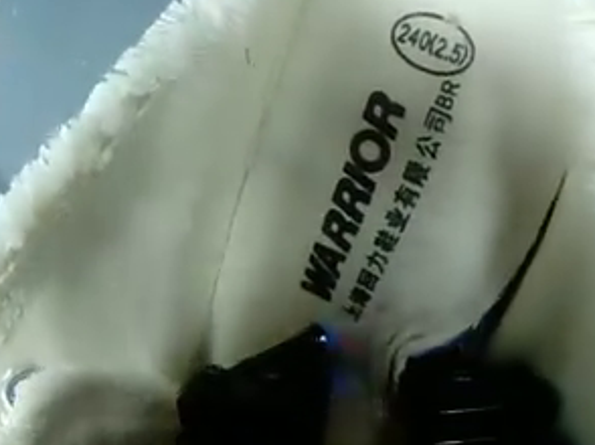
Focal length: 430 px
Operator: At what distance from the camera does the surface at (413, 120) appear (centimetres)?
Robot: The depth is 8.3 centimetres.
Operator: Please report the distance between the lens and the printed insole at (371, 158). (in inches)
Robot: It's 3.5 inches away.
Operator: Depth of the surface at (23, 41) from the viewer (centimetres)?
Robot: Depth: 24.4 centimetres.
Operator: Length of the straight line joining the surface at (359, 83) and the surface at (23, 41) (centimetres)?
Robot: Approximately 28.7 centimetres.
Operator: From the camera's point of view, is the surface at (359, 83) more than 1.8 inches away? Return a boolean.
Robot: True
